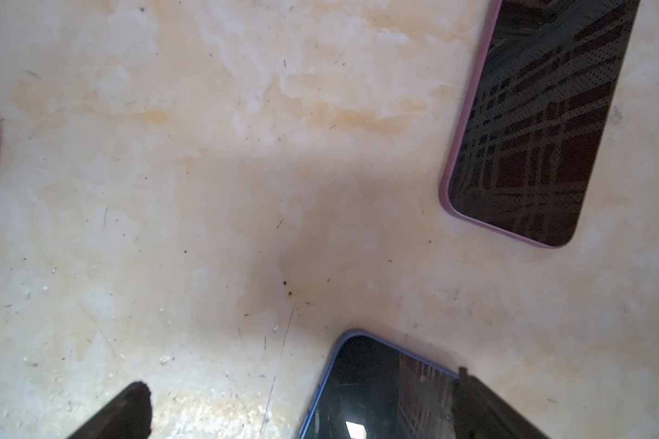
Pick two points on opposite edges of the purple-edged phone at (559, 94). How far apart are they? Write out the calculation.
Physical span ≈ 7.5 cm
Edges: (471, 70), (609, 108)
Span in pixels = √((609 − 471)² + (108 − 70)²) = 143 px
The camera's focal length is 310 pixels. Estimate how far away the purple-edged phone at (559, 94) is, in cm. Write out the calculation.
Depth = focal length × physical span / span in pixels = 310 × 7.5 / 143 = 16.3 cm
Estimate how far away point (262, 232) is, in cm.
15.1
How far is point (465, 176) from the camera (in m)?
0.153
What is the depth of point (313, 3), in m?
0.156
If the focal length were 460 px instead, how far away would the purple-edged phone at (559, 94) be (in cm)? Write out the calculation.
Depth = focal length × physical span / span in pixels = 460 × 7.5 / 143 = 24.1 cm
